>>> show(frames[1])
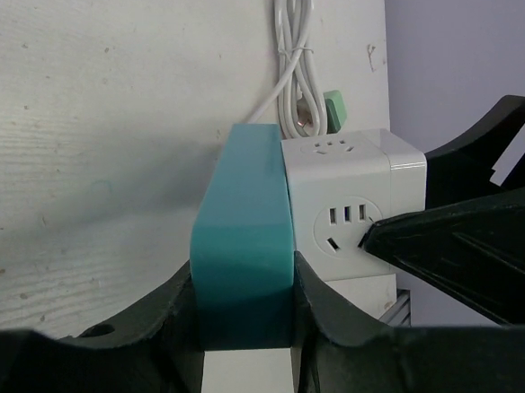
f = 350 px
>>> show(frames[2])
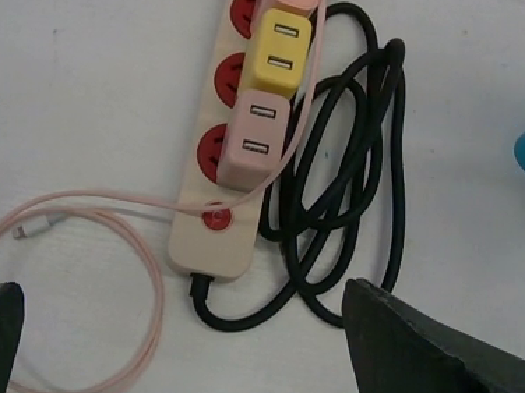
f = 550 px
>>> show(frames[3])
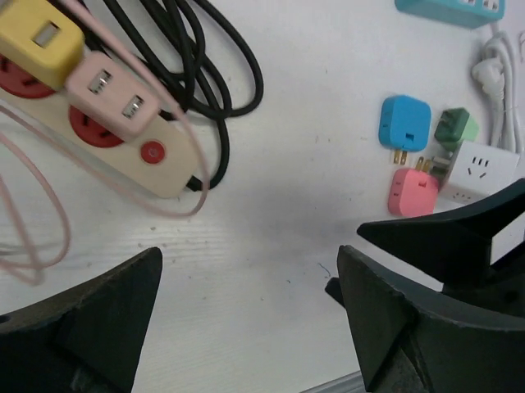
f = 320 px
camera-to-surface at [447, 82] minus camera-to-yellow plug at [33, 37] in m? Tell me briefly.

It's 0.26 metres deeper.

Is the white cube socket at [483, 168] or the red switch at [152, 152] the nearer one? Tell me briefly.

It looks like the red switch is nearer.

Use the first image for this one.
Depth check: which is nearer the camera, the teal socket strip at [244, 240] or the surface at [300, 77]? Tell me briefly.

The teal socket strip at [244, 240] is closer.

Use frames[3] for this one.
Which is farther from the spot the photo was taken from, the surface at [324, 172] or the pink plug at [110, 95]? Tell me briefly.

It's the surface at [324, 172].

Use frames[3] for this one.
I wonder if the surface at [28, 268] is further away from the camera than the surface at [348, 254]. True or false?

true

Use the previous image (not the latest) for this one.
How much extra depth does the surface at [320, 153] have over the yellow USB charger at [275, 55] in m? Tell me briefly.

I'd say 0.07 metres.

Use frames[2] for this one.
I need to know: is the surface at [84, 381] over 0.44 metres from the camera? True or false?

false

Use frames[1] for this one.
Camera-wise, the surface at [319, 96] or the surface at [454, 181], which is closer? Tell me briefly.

Closer: the surface at [454, 181]

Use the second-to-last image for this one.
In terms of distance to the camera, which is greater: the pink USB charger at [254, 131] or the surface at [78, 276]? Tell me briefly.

Looks like the surface at [78, 276].

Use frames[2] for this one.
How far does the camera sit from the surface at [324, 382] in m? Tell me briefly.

0.31 metres or so.

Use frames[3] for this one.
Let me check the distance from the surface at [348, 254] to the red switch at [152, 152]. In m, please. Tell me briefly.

Somewhere around 0.14 metres.

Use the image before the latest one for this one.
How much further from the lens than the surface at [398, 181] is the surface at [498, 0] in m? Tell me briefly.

It's 0.06 metres farther away.

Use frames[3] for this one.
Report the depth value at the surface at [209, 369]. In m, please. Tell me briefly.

Estimated at 0.28 metres.

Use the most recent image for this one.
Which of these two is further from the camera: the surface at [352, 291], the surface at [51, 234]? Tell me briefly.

The surface at [51, 234], it's more distant.

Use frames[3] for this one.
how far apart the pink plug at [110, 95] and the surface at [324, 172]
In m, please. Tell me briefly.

That's roughly 0.21 metres.

